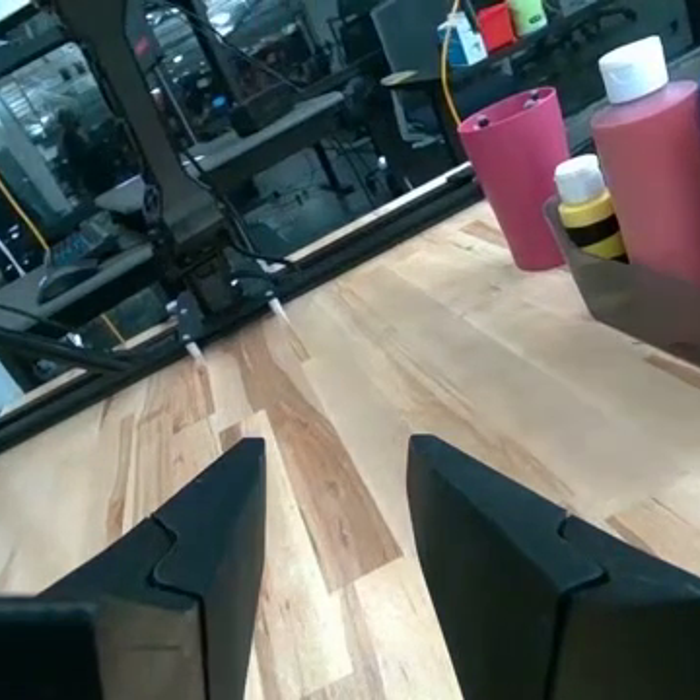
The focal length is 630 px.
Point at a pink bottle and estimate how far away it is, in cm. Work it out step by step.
Location: (652, 139)
Edge pixels: (632, 43), (679, 277)
Span in the image = sqrt((679 - 632)**2 + (277 - 43)**2) = 239 px
Real span ~ 12.3 cm
Distance from the camera = focal length * real span / span in the image = 630 * 12.3 / 239 = 32.4 cm
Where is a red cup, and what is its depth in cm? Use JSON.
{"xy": [514, 137], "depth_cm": 47.2}
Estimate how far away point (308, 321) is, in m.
0.671
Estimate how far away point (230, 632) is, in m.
0.072
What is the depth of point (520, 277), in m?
0.539
